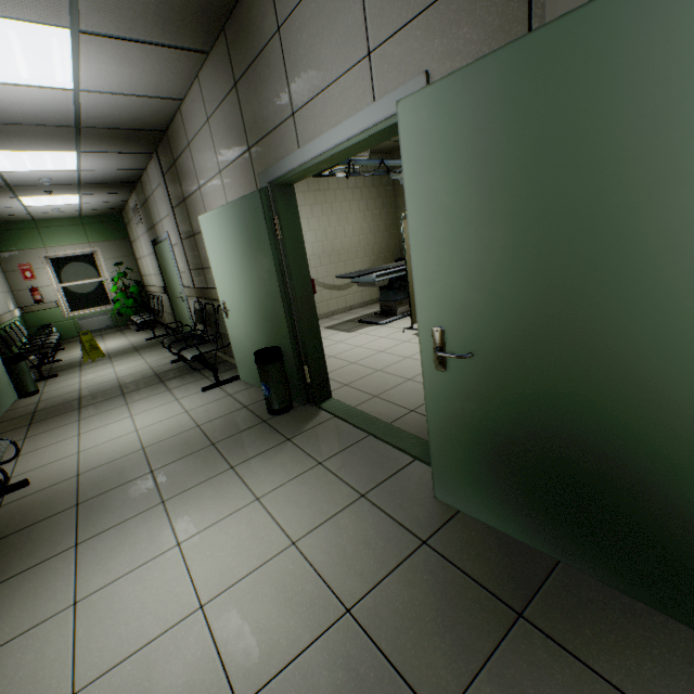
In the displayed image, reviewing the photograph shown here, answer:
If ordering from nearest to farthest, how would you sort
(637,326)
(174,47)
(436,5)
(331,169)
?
(637,326) → (436,5) → (174,47) → (331,169)

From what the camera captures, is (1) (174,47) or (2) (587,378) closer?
(2) (587,378)

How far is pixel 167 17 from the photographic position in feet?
8.41

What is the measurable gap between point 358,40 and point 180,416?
3590mm

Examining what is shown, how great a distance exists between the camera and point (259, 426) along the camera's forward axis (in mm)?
3275

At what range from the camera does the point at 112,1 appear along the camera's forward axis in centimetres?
233

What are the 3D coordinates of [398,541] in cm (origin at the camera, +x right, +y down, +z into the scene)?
(27, 102, 182)

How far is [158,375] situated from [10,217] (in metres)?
6.91

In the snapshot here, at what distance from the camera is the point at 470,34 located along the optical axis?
4.52 feet

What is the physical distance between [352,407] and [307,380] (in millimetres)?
520

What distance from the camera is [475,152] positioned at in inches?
50.6

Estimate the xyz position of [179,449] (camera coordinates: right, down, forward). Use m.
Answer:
(-1.50, 0.91, 3.10)

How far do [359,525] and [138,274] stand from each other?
1129cm

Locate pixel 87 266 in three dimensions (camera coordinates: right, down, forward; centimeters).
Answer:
(-749, -233, 1001)

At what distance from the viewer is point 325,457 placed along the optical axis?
104 inches

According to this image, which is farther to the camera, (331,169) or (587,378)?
(331,169)

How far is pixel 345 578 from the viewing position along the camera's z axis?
1.67 meters

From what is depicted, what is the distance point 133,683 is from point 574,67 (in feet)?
8.71

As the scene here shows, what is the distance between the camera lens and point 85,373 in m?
6.21

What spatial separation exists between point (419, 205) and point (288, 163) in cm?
149

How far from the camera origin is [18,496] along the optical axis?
9.11ft

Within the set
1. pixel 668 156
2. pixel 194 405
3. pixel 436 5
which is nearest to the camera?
pixel 668 156

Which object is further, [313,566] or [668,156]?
[313,566]
